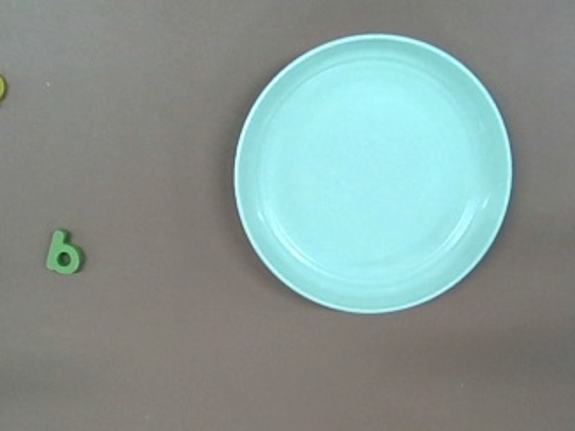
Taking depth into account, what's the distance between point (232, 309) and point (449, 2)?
My estimate is 27.7 cm.
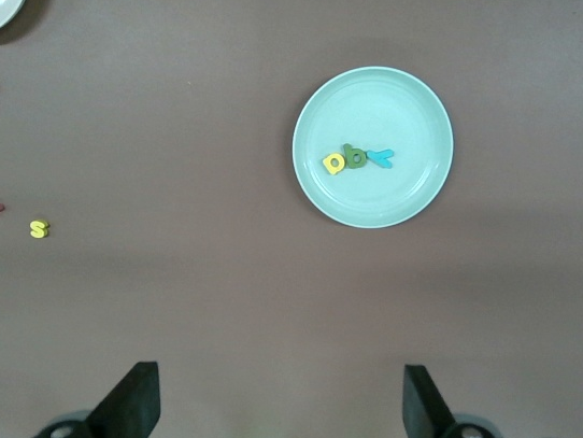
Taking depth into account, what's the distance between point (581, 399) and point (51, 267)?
My estimate is 81.8 cm.
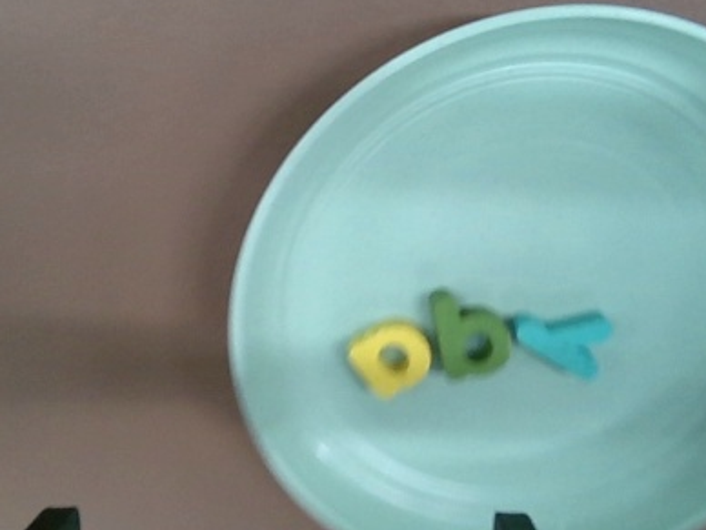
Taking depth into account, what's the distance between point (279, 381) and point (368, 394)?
My estimate is 3.5 cm.
